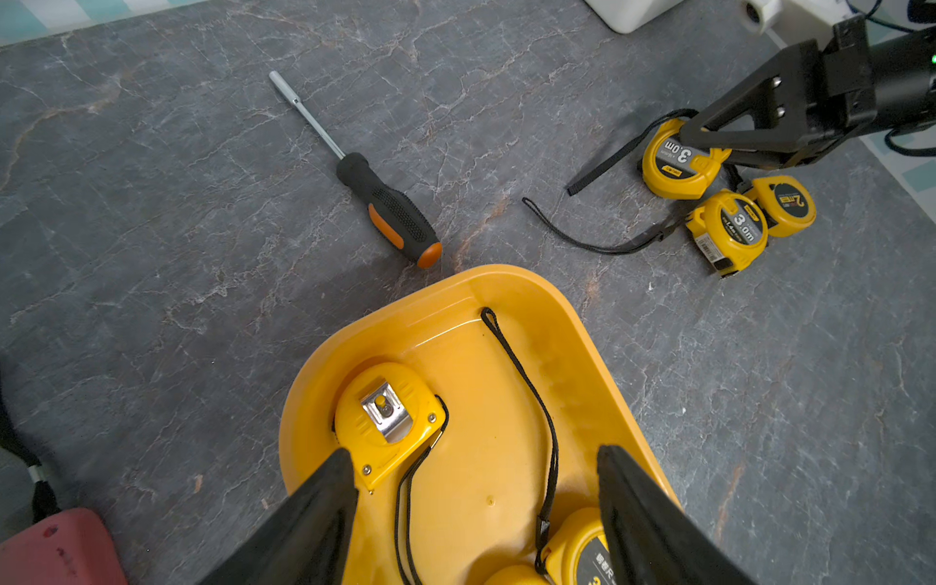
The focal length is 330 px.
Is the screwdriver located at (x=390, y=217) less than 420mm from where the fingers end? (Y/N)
Y
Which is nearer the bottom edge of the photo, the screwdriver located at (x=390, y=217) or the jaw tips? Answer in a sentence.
The jaw tips are closer to the bottom edge than the screwdriver located at (x=390, y=217).
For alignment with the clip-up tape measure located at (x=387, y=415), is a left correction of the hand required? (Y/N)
Y
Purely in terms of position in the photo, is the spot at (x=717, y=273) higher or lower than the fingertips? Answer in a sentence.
In the photo, the spot at (x=717, y=273) appears higher than the fingertips.
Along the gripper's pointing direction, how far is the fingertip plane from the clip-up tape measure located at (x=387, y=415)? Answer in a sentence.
Moving straight along its axis, the tool tip reaches the level of the clip-up tape measure located at (x=387, y=415) after 75mm.
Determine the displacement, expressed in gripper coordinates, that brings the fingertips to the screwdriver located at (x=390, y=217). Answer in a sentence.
The fingertips will meet the screwdriver located at (x=390, y=217) after a gripper-frame move of 57mm to the left, 25mm up and 157mm forward.
